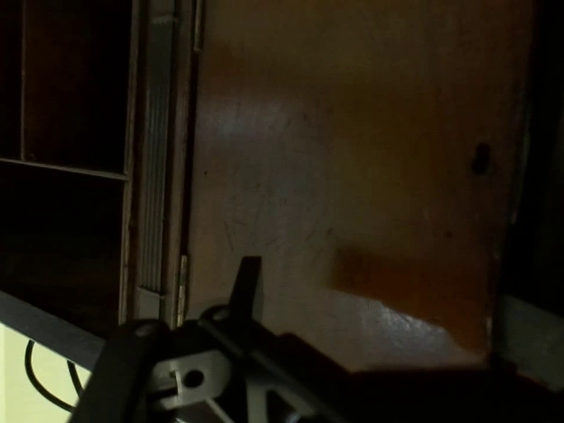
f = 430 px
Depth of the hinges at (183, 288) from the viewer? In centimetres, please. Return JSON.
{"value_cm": 22}
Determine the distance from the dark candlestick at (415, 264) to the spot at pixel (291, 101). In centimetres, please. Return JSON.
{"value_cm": null}
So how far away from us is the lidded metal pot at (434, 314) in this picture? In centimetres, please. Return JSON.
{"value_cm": null}
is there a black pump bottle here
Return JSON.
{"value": false}
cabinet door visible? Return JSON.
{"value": true}
